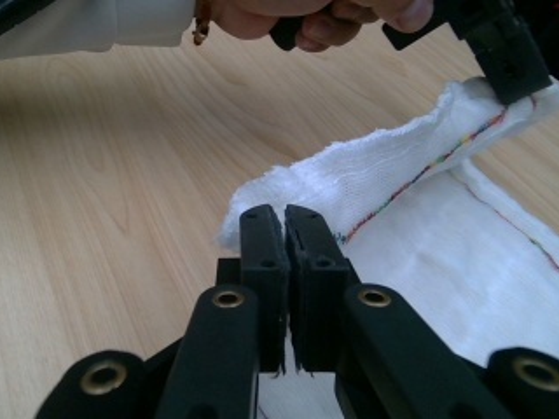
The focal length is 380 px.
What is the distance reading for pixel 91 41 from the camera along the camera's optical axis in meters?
0.204

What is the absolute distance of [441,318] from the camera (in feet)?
0.693

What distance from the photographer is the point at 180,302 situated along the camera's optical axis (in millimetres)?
183

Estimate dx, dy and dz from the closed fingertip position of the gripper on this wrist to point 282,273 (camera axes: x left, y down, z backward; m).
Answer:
(-0.001, 0.006, 0.037)

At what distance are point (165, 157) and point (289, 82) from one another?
0.137 meters

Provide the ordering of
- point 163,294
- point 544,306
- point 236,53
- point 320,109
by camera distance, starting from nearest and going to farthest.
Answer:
point 163,294, point 544,306, point 320,109, point 236,53

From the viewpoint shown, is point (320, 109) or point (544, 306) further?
point (320, 109)

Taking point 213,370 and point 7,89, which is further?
point 7,89

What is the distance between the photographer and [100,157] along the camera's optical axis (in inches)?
8.94

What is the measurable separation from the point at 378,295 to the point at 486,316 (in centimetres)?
18.3

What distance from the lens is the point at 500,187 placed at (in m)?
0.296

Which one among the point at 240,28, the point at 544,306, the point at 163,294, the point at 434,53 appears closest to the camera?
the point at 163,294

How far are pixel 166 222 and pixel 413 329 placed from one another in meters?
0.170

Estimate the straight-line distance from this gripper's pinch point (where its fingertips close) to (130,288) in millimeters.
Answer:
105

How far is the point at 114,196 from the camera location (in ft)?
0.695

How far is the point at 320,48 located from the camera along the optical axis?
0.734ft

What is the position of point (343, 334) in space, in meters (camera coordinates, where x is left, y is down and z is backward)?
(-0.012, 0.024, -0.073)

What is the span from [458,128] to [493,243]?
3.72 inches

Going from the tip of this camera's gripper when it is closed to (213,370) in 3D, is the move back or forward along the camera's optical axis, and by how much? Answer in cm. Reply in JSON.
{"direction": "back", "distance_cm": 6.1}

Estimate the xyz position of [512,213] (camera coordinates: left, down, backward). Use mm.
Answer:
(-161, 3, -277)

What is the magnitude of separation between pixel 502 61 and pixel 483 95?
0.063 ft

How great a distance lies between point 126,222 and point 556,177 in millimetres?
329

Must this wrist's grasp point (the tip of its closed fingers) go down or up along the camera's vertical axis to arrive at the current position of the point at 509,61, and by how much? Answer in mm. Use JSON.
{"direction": "up", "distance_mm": 80}

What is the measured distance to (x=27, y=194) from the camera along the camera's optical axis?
0.653 ft

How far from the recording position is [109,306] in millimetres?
173

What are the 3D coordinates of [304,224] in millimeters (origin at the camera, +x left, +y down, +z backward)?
(-6, 4, -95)
